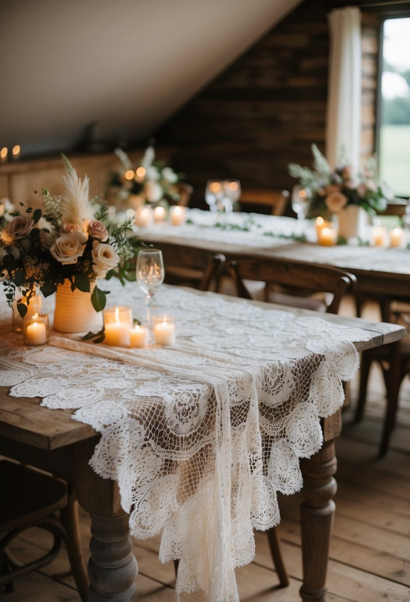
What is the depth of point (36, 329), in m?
1.822
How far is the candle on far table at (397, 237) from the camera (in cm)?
333.8
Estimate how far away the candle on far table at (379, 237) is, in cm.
336.3
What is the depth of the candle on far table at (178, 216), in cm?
395.7
